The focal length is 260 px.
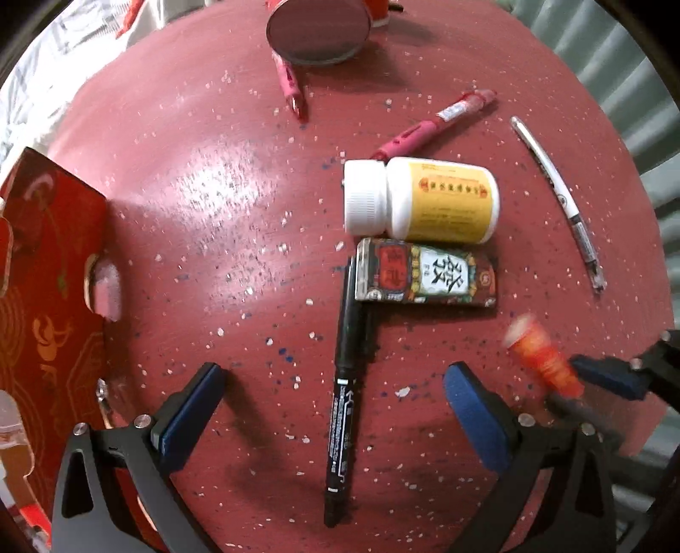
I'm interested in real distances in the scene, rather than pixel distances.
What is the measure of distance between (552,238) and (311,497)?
0.174m

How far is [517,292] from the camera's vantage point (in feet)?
0.318

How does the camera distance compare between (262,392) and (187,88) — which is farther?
(187,88)

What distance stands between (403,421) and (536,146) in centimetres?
16.8

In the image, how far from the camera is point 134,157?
0.402ft

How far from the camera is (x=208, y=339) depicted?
10.3cm

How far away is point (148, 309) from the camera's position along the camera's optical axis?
106mm

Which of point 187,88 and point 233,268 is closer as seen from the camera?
point 233,268

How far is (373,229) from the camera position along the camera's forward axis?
9.2 cm

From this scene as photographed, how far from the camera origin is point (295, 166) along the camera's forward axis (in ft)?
0.364

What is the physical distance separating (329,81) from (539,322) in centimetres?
17.2

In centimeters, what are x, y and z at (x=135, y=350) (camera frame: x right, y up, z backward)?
(-10.3, -3.2, -10.4)

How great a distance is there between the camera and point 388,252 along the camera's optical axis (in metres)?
0.092

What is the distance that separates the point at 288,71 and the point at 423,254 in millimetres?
137

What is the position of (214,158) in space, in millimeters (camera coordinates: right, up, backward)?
(-63, 68, -114)

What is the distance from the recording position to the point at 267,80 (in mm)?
122

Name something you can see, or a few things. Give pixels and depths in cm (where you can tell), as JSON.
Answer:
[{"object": "patterned card pack", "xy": [425, 277], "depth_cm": 9.1}, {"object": "yellow label", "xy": [425, 200], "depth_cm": 8.0}, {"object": "white pen", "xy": [565, 193]}, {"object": "round tin", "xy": [318, 31]}, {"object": "black marker", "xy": [344, 391], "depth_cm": 9.4}, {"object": "red speckled table", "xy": [203, 238], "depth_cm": 10.8}]
